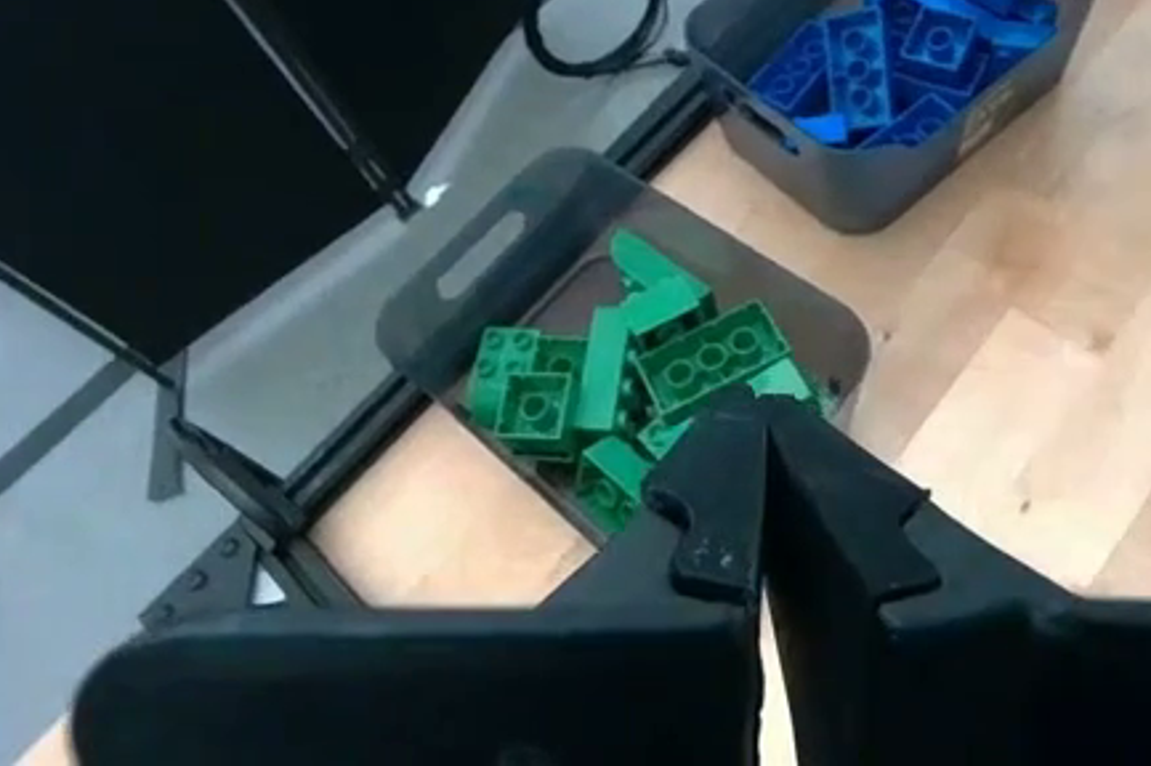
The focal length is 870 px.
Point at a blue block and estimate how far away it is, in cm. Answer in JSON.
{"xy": [859, 86], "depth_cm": 47.0}
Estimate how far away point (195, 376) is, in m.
1.569
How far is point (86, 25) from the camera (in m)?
1.139
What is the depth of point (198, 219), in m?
1.435
